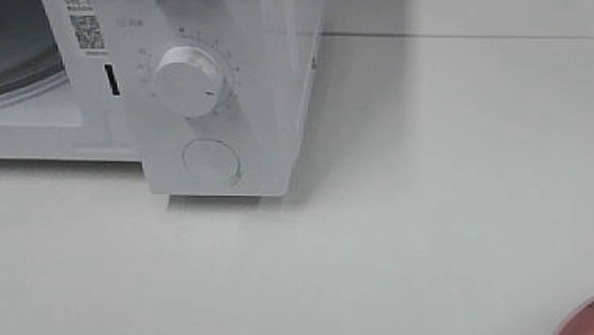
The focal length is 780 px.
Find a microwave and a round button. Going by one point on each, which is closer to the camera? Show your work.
Microwave: pixel (163, 54), depth ≈ 42.8 cm
Round button: pixel (208, 160), depth ≈ 48.2 cm
Depths: 42.8 < 48.2
Closer to the camera: microwave
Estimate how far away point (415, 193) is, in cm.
52.6
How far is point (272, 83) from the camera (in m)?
0.45
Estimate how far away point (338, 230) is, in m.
0.50
